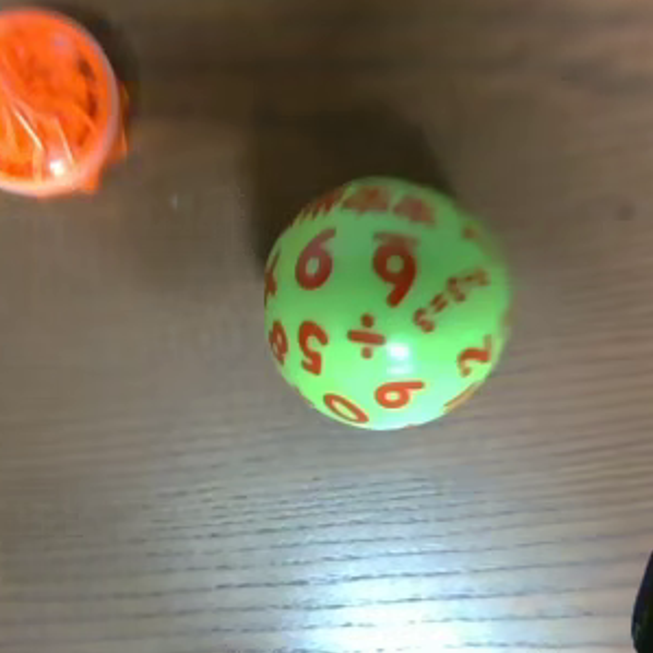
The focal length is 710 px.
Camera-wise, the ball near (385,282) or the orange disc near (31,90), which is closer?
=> the ball
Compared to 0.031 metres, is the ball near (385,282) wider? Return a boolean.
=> true
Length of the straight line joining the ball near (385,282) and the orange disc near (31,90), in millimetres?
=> 119 millimetres
